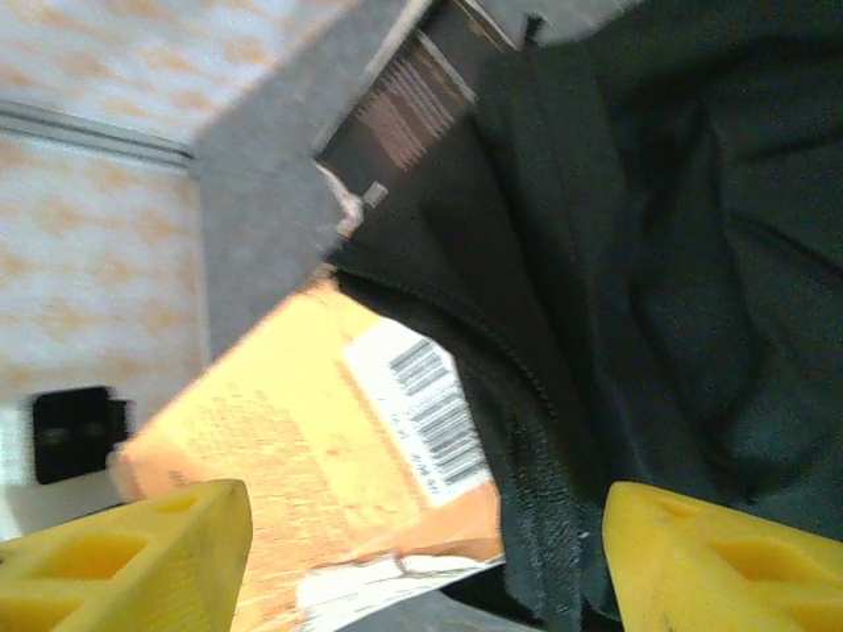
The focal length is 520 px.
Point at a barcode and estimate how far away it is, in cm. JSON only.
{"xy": [437, 411], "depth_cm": 15.6}
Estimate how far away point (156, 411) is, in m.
0.757
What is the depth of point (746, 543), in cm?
7.1
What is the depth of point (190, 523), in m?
0.073
